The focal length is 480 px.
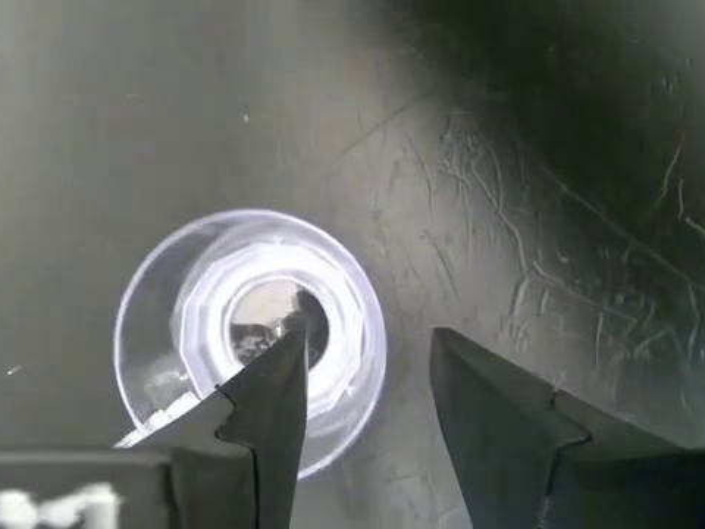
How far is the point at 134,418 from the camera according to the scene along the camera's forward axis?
7.65 inches

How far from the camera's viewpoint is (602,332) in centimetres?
20.9

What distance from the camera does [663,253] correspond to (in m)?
0.212

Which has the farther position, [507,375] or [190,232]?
[190,232]

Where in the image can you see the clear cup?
[247, 331]

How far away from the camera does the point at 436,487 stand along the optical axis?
0.202m

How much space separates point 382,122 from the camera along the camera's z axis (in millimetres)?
212

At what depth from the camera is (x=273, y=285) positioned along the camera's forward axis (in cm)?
20.4

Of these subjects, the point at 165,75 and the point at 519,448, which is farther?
the point at 165,75

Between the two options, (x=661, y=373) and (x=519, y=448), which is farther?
(x=661, y=373)

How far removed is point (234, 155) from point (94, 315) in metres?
0.093

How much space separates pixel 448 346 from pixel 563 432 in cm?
3.5

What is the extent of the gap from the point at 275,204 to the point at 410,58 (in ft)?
0.293

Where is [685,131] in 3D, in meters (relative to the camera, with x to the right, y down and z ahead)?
(0.145, -0.058, 0.216)

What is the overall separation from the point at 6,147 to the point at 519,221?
0.230 m

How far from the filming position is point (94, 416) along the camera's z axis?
197 millimetres

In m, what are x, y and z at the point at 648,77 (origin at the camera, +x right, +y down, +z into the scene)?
(0.130, -0.083, 0.217)

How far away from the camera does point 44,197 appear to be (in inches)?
7.96
